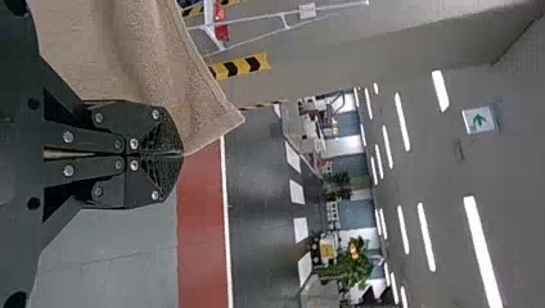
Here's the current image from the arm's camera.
farther from camera (the spot at (483, 63) vs the spot at (315, 46)): spot at (483, 63)
which farther the spot at (219, 204) or the spot at (192, 167): spot at (219, 204)
nearer of the spot at (242, 134) and the spot at (521, 103): spot at (521, 103)
the spot at (275, 158) z distance from camera (meters): 5.60
3D dist the spot at (242, 134) to the spot at (483, 63) (meters): 2.74
